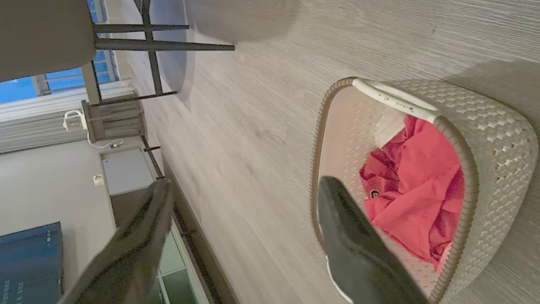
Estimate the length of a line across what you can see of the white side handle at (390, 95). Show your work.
Real span ≈ 9.9 cm
Opposite edges: (354, 80), (437, 116)
Span in pixels = √((437 - 354)² + (116 - 80)²) = 90 px
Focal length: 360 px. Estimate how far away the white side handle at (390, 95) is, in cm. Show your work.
Distance = focal length · real span / span in pixels = 360 · 9.9 / 90 = 39.6 cm
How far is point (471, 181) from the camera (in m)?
0.305
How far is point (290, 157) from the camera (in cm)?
92.3
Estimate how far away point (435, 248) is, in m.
0.453
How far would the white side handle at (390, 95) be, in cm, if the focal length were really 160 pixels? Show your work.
Distance = focal length · real span / span in pixels = 160 · 9.9 / 90 = 17.6 cm
